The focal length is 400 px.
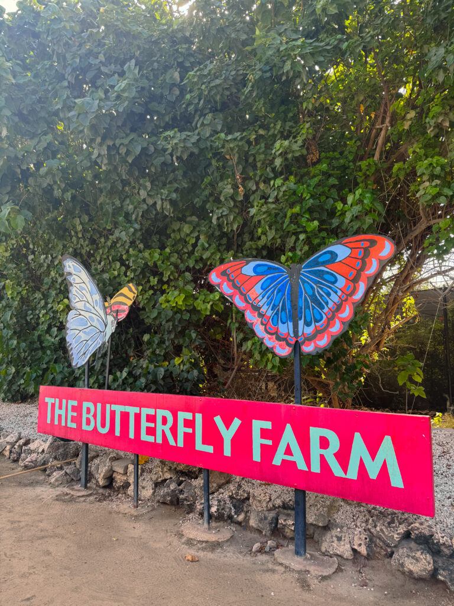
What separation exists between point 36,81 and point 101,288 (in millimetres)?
2335

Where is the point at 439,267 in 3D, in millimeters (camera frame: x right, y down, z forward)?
(1965, -325, 3660)

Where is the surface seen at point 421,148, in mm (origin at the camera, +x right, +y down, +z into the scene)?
(1496, -1187, 3051)

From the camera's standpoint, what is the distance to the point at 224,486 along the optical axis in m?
3.38

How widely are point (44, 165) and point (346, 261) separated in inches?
148

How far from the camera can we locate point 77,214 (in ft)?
16.5

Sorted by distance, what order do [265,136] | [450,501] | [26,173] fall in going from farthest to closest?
1. [26,173]
2. [265,136]
3. [450,501]

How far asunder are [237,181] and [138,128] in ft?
4.05

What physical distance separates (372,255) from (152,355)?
2.77 m

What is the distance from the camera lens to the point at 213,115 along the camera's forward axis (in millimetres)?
3803

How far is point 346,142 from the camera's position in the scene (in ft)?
12.6

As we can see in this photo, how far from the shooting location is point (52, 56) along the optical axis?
4.43 m

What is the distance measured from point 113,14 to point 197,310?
3082 millimetres

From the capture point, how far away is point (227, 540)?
2.85 m

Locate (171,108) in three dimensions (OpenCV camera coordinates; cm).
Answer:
(-59, -206, 418)

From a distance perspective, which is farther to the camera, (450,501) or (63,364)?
(63,364)

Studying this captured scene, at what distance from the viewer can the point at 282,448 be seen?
8.39 ft

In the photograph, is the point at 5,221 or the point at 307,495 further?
the point at 5,221

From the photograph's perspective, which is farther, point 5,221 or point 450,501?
point 5,221

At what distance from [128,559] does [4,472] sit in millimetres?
2730

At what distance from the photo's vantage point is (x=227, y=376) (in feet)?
15.3

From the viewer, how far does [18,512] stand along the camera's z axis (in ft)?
11.1

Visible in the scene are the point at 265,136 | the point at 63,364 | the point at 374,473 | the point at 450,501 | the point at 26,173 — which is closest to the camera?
the point at 374,473
